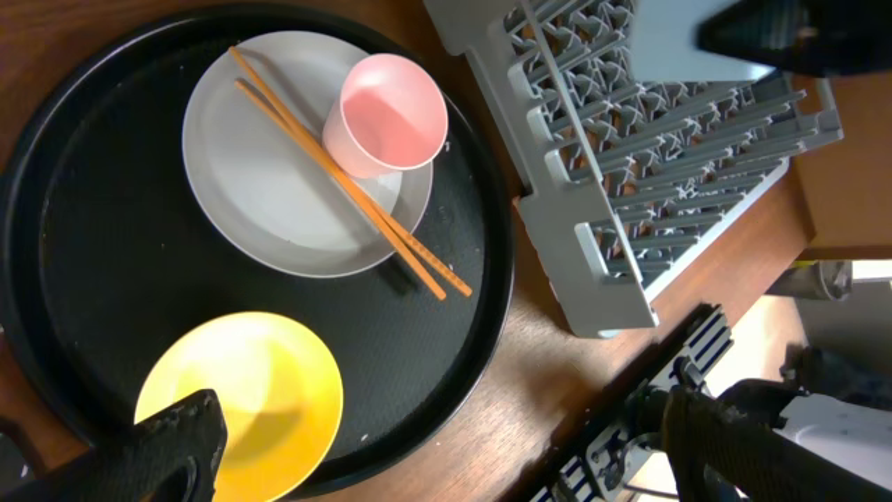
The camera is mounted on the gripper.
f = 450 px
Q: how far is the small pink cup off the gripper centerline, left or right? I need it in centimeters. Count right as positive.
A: -4.7
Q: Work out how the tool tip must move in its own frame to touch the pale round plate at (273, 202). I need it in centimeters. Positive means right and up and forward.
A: [-12.9, -4.4, 24.9]
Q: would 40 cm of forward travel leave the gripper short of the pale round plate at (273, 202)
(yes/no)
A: no
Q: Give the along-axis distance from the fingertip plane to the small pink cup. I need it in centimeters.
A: 28.1
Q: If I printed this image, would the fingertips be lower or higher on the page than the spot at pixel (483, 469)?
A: higher
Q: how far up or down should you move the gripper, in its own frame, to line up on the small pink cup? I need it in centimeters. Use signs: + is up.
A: 0.3
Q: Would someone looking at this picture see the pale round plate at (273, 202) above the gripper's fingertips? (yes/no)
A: yes
